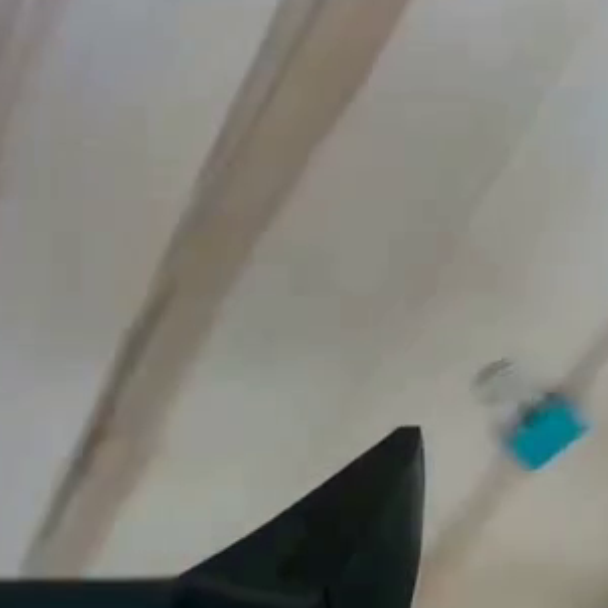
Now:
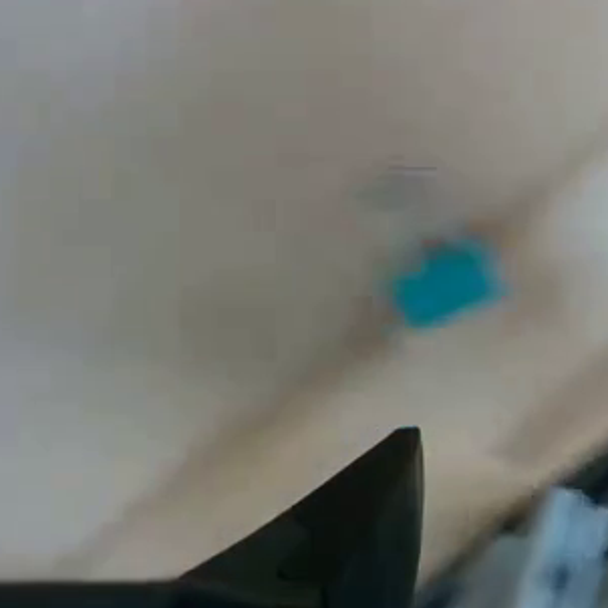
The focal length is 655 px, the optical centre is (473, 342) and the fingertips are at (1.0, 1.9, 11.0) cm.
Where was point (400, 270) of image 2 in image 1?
[510, 431]
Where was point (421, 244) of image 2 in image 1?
[522, 408]
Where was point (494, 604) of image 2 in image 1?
out of view
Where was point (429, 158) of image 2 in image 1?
[521, 350]
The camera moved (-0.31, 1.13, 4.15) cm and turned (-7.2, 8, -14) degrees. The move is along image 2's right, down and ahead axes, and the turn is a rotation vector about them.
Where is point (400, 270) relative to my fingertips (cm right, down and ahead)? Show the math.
In image 1: (510, 431)
Lens distortion: small
Without the rotation = (510, 431) rotated by (7.2, -8, 14) degrees = (407, 344)
Parallax in y = 344 - 270 = 74 px
Pixels from centre = 344 - 342 = 2 px
Depth = (focal length · move down - pixels from centre · move ahead) / parallax = (655 · 1.13 - 2 · 4.15) / 74 = (740.15 - 8.3) / 74 = 731.85 / 74 = 9.9 cm
Right of the camera = (x - centre x) · depth / focal length = (400 - 473) · 9.9 / 655 = -1.1 cm
Down from the camera = (y - centre y) · depth / focal length = (270 - 342) · 9.9 / 655 = -1.1 cm
From the fingertips = (right, down, depth) - fingertips = (-1.1, -1.1, 9.9) - (1.0, 1.9, 11.0) = (-2.1, -3.0, -1.1) cm
Between the fingers? no
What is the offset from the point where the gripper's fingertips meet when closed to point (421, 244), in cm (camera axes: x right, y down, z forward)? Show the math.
In image 1: (522, 408)
Lens distortion: small
Without the rotation = (522, 408) rotated by (7.2, -8, 14) degrees = (424, 325)
Parallax in y = 325 - 244 = 81 px
Pixels from centre = 325 - 342 = -17 px
Depth = (focal length · move down - pixels from centre · move ahead) / parallax = (655 · 1.13 - (-17) · 4.15) / 81 = (740.15 - (-70.55)) / 81 = 810.7 / 81 = 10.0 cm
Right of the camera = (x - centre x) · depth / focal length = (421 - 473) · 10.0 / 655 = -0.8 cm
Down from the camera = (y - centre y) · depth / focal length = (244 - 342) · 10.0 / 655 = -1.5 cm
From the fingertips = (right, down, depth) - fingertips = (-0.8, -1.5, 10.0) - (1.0, 1.9, 11.0) = (-1.8, -3.4, -1.0) cm
Between the fingers? no
